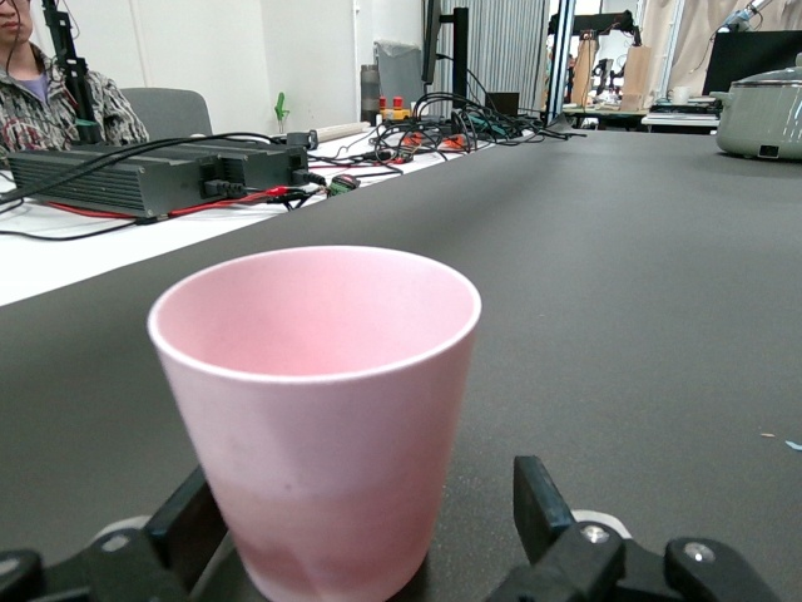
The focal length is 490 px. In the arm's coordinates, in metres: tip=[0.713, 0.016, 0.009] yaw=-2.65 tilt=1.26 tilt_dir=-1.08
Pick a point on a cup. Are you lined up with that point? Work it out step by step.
Cup: at (316, 363)
Going straight down, the gripper lands at: (375, 501)
Error right in the image ≈ -0.016 m
Error up in the image ≈ 0.008 m
Image right, in the arm's axes = (cos(yaw), sin(yaw)) = (cos(-2.65), sin(-2.65)) = (-0.882, -0.472)
Image up, in the arm's axes = (-sin(yaw), cos(yaw)) = (0.472, -0.882)
Move = error right * image right + error up * image up = -0.016 * (-0.882, -0.472) + 0.008 * (0.472, -0.882) = (0.018, 0.000) m
Target = tip + move = (0.713, 0.016) + (0.018, 0.000) = (0.731, 0.016) m
Length of the move = sqrt(0.018^2 + 0.000^2) = 0.018 m
Lined up (within 0.02 m)? 0.018 < 0.02, so yes
